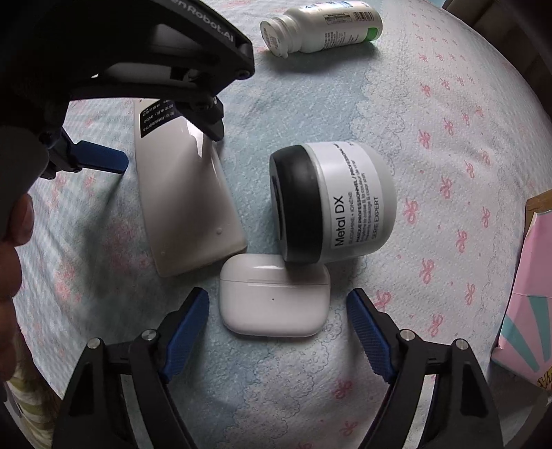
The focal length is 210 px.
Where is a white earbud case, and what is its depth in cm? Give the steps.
Location: (267, 296)
Edges: (219, 293), (329, 298)
Apparent span = sqrt((329 - 219)^2 + (298 - 293)^2) = 110 px
Physical span: about 5.6 cm
Depth = focal length * physical span / apparent span = 210 * 5.6 / 110 = 10.7 cm
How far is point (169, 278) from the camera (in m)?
0.12
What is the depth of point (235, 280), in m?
0.10
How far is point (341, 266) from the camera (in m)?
0.11
